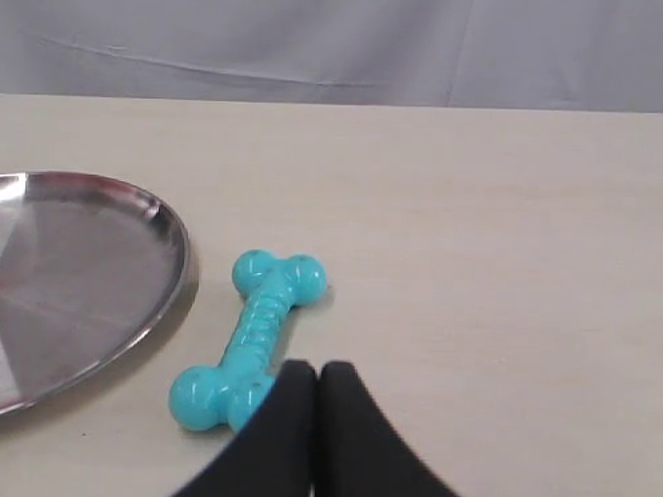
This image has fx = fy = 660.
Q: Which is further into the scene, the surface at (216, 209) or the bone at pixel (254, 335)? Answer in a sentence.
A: I think the surface at (216, 209).
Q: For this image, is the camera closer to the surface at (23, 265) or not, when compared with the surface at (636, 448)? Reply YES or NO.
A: NO
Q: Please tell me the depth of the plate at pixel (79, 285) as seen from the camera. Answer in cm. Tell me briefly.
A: 42.1 cm.
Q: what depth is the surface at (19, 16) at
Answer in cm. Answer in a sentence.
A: Its depth is about 85.3 cm.
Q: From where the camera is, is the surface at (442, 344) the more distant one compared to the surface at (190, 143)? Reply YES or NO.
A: NO
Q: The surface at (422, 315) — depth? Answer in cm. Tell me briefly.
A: Somewhere near 41.0 cm.
